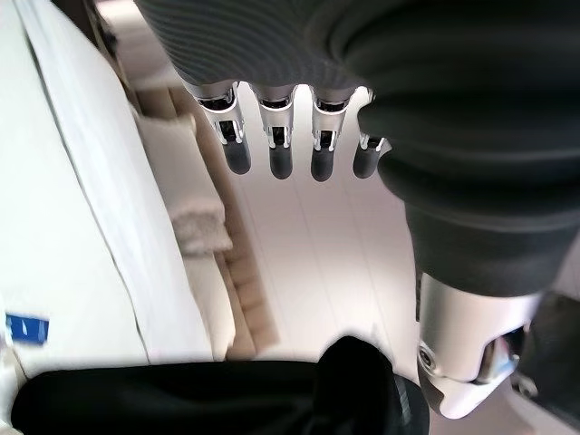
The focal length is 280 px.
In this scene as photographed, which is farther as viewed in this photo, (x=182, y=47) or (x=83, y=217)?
(x=83, y=217)

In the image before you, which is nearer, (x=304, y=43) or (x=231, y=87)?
(x=304, y=43)

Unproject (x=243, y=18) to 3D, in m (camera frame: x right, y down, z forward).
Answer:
(-0.011, -0.046, 0.061)

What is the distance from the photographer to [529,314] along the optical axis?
6.4 centimetres

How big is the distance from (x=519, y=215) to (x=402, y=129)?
2.7 centimetres

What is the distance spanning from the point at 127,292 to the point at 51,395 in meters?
0.967

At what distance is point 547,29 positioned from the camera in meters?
0.036

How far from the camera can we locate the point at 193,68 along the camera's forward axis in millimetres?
99

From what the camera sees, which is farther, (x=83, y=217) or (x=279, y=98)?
(x=83, y=217)

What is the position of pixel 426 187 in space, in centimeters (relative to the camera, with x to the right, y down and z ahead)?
(2.7, -1.0, 6.0)

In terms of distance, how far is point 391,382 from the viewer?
0.227 ft

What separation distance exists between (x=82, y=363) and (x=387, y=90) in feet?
2.689

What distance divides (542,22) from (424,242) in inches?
1.66

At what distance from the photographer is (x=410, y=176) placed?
63mm

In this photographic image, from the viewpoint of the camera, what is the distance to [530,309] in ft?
0.209

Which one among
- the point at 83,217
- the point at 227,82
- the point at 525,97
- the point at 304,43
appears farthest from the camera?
the point at 83,217

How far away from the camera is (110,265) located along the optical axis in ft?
2.776

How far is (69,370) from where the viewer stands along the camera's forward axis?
0.073 meters

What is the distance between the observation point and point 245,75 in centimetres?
9.3

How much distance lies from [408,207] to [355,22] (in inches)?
1.51

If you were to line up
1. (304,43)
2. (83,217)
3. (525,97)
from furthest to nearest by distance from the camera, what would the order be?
(83,217) → (304,43) → (525,97)

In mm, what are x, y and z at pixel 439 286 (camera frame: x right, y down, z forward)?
(33, 12, 67)
